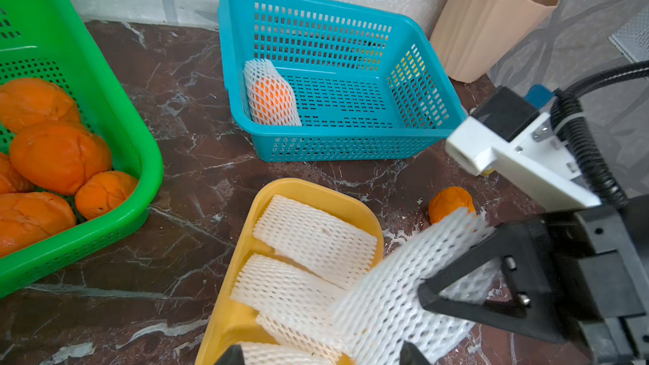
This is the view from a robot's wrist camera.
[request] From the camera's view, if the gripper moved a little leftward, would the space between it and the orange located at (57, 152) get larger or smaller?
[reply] Smaller.
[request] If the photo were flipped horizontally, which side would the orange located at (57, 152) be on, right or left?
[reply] Right.
